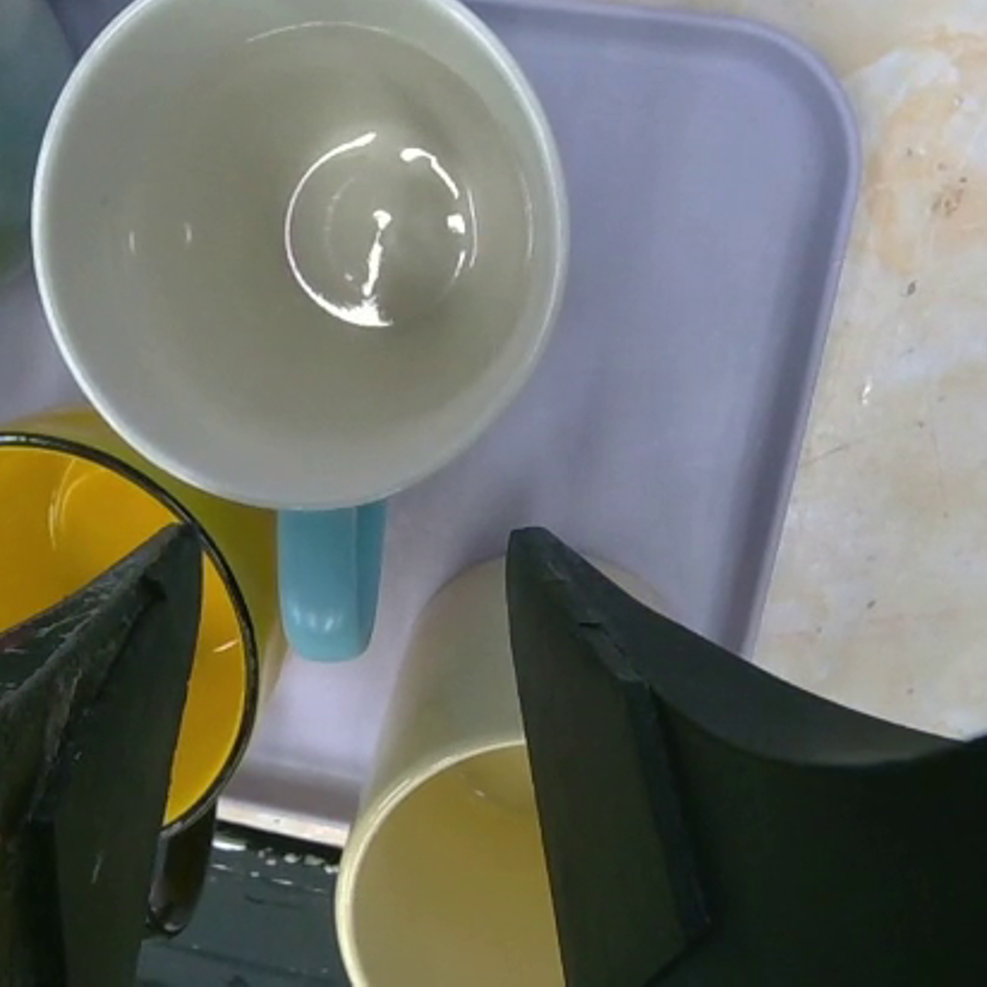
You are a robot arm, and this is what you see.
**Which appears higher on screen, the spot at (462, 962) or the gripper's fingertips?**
the gripper's fingertips

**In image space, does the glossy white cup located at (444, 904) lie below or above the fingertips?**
below

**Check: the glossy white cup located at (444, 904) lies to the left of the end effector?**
no

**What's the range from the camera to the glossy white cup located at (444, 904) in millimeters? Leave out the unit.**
199

